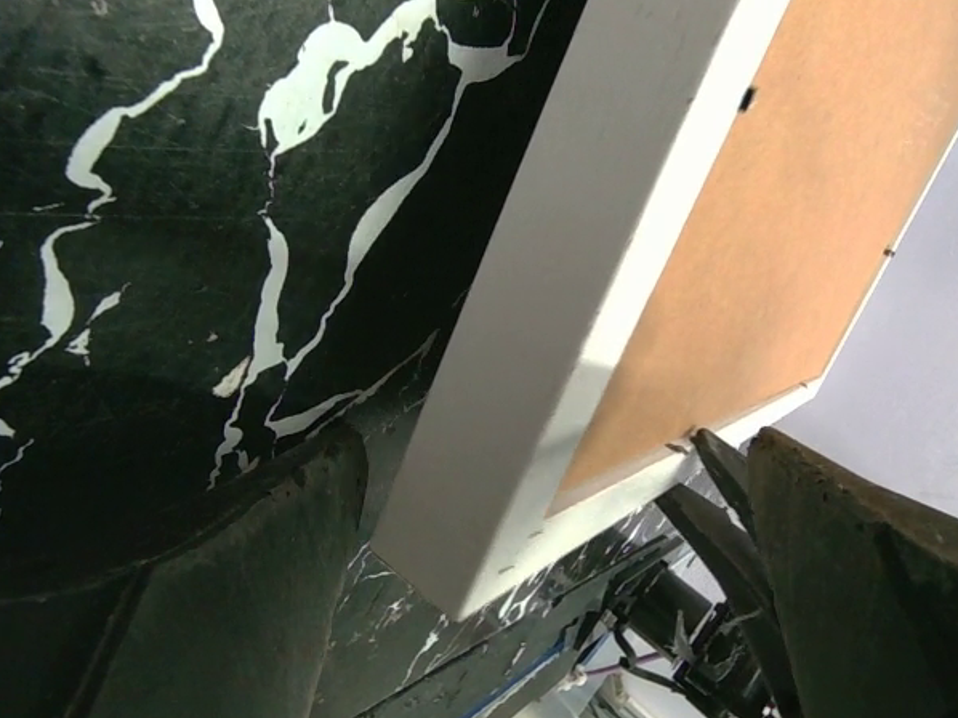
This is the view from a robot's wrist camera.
Prompt: What is the depth gap between the gripper fingertips and the brown backing board at pixel (x=883, y=48), along the approach direction only in inches?
Response: 5.3 inches

Prompt: Measure the sideways offset of the brown backing board at pixel (x=883, y=48) from the jaws. Use inches.
Response: 4.2 inches to the right

